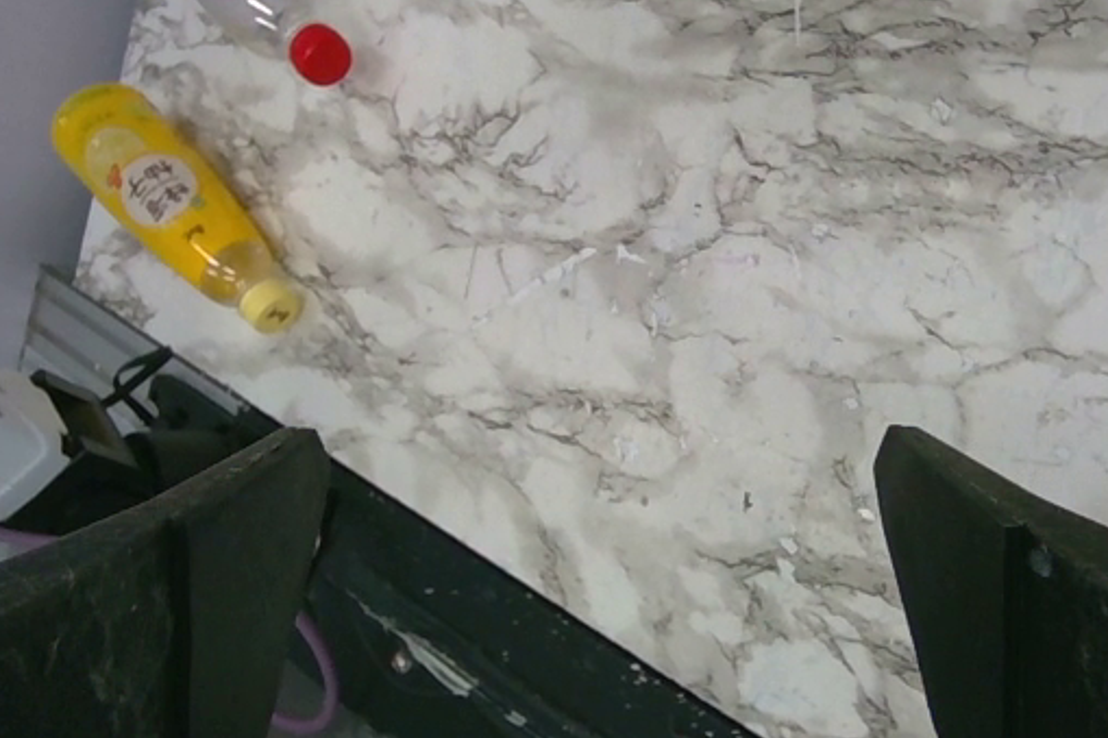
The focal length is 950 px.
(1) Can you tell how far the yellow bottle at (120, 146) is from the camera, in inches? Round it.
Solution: About 23 inches.
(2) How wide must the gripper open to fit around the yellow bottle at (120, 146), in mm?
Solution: About 62 millimeters.
